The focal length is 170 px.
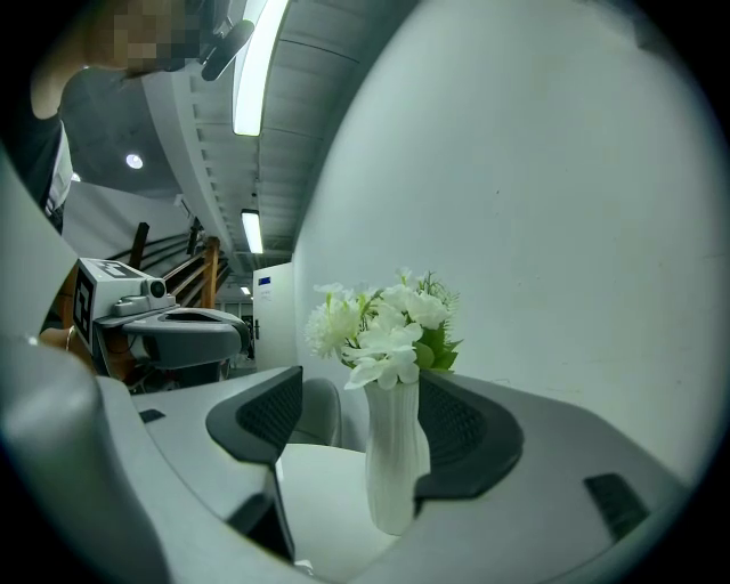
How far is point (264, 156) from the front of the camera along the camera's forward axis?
1.203 m

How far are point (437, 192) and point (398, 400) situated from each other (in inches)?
13.19

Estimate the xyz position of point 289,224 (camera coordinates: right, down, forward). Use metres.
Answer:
(-1.107, -0.972, 2.318)

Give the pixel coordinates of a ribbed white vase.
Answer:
[396, 455]

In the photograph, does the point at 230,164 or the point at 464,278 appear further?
the point at 230,164

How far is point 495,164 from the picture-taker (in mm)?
176

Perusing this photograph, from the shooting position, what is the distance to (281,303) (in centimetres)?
239.3

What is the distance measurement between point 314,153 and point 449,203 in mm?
1635

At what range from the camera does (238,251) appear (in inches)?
105.64

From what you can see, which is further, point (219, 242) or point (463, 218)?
point (219, 242)

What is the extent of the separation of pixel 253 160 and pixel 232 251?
1924 mm

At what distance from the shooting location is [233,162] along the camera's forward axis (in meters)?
1.165

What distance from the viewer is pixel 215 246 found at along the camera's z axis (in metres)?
1.931

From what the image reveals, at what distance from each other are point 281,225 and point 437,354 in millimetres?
2732

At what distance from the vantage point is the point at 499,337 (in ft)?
0.638

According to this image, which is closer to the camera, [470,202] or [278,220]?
[470,202]

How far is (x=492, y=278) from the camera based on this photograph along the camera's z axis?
206 mm

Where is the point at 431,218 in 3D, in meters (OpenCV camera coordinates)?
(0.128, -0.137, 0.302)
